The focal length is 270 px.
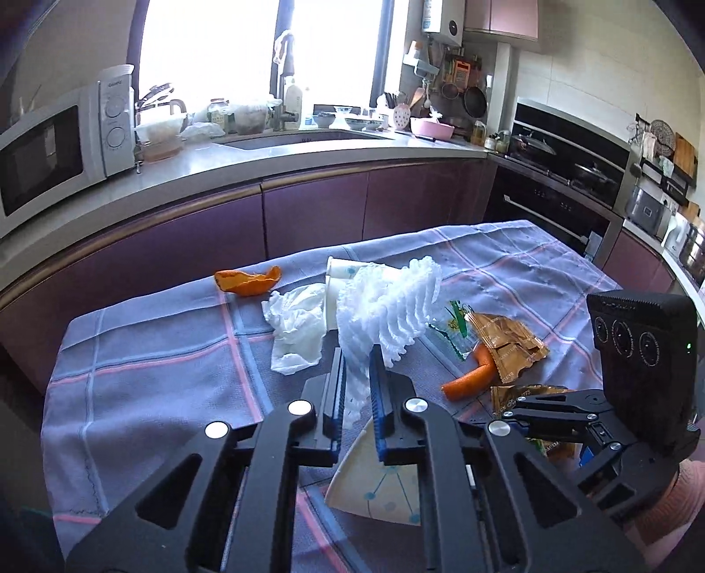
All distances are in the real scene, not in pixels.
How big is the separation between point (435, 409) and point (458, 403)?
16.1cm

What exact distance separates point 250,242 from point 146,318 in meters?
0.378

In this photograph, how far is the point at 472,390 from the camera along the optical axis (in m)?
0.210

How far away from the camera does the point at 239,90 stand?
0.880m

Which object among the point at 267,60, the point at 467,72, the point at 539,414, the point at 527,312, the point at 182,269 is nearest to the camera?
the point at 539,414

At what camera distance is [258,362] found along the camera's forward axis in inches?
8.91

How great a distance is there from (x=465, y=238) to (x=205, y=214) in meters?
0.498

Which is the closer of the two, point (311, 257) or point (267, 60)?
point (311, 257)

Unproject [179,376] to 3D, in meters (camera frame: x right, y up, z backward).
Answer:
(-0.155, -0.081, -0.193)

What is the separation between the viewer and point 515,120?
4.775 feet

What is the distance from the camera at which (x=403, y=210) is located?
3.261 ft

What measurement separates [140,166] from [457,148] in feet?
4.209

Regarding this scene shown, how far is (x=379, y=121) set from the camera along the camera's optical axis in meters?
1.224

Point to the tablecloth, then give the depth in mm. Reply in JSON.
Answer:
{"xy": [154, 352], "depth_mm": 205}

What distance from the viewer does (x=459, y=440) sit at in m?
0.064

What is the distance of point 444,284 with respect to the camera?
350 mm

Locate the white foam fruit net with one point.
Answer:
[388, 308]

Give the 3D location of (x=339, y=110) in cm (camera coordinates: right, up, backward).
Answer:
(-8.1, 90.0, -119.4)

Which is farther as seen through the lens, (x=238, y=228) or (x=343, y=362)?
(x=238, y=228)
